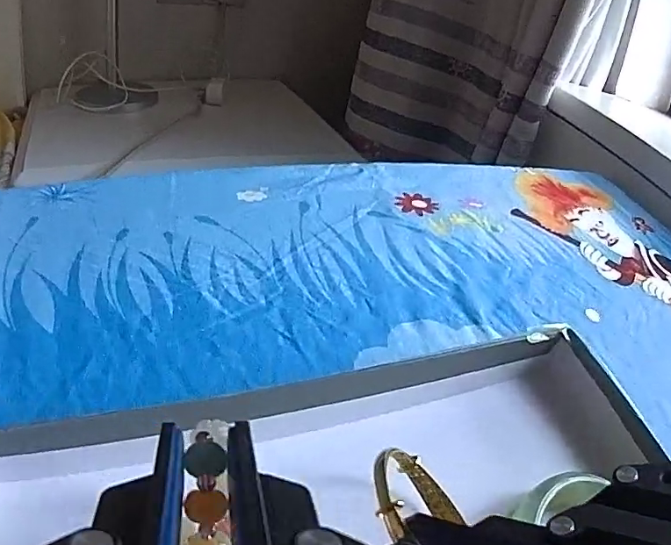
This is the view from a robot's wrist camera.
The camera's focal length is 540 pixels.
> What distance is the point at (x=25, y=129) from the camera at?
roughly 75.1 cm
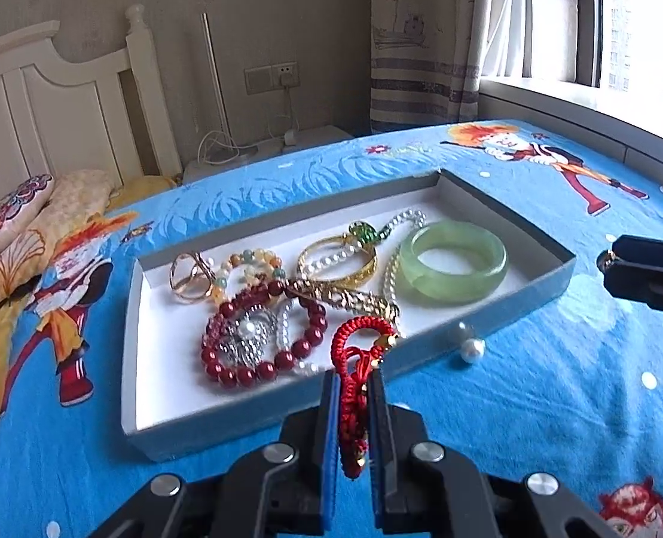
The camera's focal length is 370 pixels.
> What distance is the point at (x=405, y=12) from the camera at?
roughly 77.4 cm
